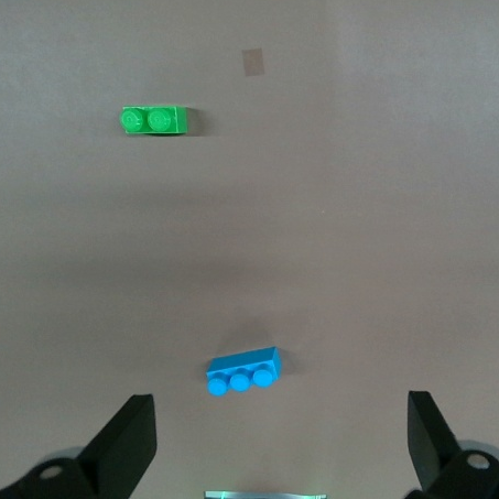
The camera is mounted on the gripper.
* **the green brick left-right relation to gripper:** left
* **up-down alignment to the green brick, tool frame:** up: 0.170 m
